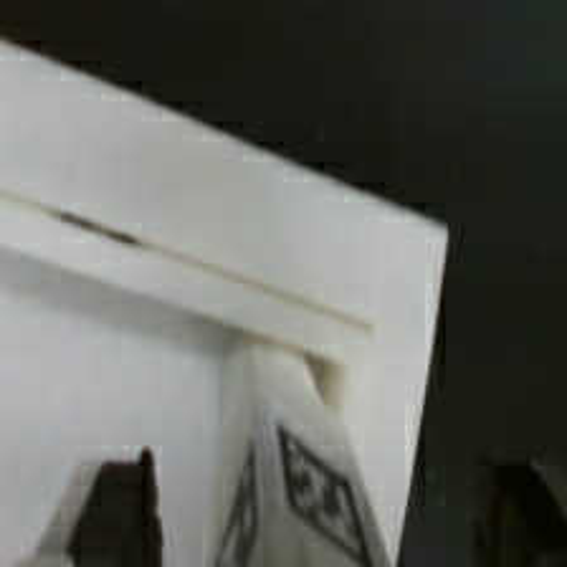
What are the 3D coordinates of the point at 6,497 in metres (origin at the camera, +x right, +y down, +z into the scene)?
(-0.099, 0.043, 0.140)

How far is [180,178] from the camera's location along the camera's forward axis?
0.365 ft

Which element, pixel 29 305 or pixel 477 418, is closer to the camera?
pixel 29 305

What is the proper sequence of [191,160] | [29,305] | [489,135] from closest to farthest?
[191,160] < [29,305] < [489,135]

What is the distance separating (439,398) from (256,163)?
9.9 centimetres

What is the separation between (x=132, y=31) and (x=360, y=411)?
101mm

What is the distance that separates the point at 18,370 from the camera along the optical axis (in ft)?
0.445

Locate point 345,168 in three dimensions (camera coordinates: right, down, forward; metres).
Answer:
(0.021, -0.023, 0.147)

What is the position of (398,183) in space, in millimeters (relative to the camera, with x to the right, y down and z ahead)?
(42, -20, 151)

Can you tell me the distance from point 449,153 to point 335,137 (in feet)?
0.147

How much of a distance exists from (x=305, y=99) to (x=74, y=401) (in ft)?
0.329

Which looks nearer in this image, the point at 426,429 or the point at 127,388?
the point at 127,388

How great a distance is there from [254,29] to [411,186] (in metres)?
0.067

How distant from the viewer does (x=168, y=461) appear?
14.8 centimetres

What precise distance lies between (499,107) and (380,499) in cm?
9.5

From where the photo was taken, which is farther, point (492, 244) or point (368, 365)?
point (492, 244)

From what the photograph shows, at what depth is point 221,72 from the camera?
0.450ft

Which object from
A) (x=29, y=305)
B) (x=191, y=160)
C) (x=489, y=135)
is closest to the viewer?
(x=191, y=160)

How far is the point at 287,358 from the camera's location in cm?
12.5

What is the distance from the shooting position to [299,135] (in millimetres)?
144

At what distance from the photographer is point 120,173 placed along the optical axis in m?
0.109

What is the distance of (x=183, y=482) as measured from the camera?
149 mm

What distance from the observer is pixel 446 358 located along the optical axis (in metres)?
0.163
